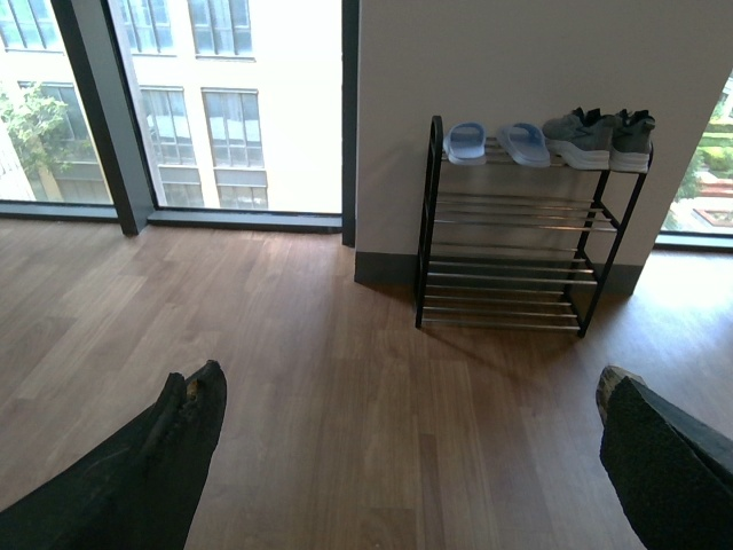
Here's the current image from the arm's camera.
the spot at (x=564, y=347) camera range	3.8ft
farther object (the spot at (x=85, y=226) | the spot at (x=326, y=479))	the spot at (x=85, y=226)
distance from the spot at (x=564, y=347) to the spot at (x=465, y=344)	0.8ft
